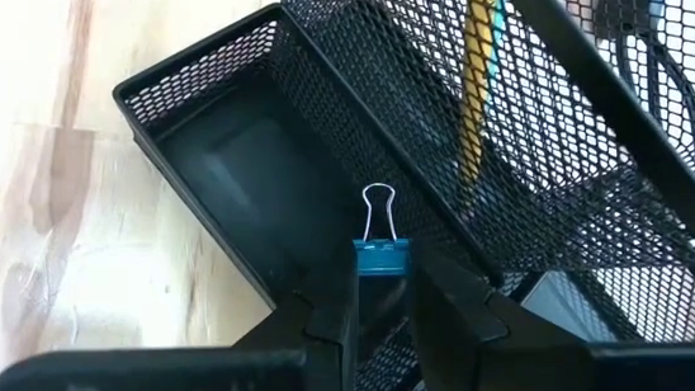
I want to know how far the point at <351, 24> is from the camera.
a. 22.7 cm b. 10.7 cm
b
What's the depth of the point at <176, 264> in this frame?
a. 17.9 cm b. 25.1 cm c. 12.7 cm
c
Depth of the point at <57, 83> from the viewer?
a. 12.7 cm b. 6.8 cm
a
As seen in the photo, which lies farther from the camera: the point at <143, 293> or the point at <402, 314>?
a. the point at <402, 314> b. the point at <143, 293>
a
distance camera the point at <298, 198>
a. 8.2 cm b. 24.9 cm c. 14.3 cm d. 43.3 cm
c
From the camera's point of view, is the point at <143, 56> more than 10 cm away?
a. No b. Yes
b
